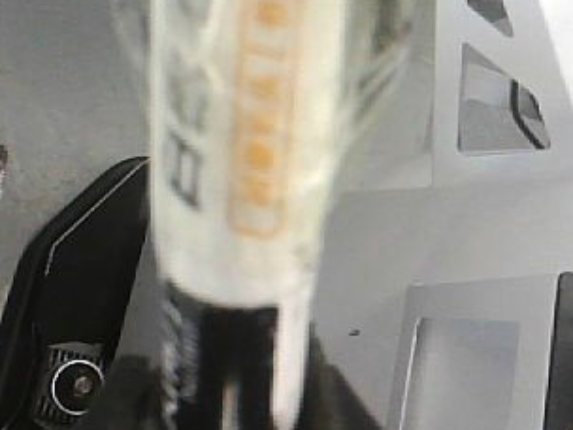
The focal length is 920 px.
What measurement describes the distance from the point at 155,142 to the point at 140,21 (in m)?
0.012

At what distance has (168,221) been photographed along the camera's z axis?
93mm

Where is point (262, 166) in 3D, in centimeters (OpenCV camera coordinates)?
(-0.2, -0.4, 8.2)

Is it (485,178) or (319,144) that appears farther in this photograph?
(485,178)

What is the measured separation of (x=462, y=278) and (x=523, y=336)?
7.41 inches

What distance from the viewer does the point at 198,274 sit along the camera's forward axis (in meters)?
0.093

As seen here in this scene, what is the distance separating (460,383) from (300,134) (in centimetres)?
46.0

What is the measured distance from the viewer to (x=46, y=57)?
1.083 m

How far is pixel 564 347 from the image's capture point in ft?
1.136

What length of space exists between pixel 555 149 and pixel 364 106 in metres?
0.450

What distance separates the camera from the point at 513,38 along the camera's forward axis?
476mm

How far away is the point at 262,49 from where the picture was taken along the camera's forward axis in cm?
7.3

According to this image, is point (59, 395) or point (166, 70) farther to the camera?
point (59, 395)

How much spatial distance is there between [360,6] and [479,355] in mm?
456

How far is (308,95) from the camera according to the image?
0.249ft

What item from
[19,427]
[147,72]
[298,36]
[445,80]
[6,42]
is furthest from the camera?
[6,42]

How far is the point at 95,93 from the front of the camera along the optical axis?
1.100 meters

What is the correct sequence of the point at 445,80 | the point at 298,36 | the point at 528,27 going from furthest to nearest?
the point at 445,80 → the point at 528,27 → the point at 298,36

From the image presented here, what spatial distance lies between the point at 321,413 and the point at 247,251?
0.081 ft

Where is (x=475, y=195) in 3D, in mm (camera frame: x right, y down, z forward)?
(115, -12, 570)

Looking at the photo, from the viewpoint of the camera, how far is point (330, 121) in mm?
80

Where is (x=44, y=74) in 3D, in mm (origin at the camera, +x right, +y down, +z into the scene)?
(-286, -166, 1077)
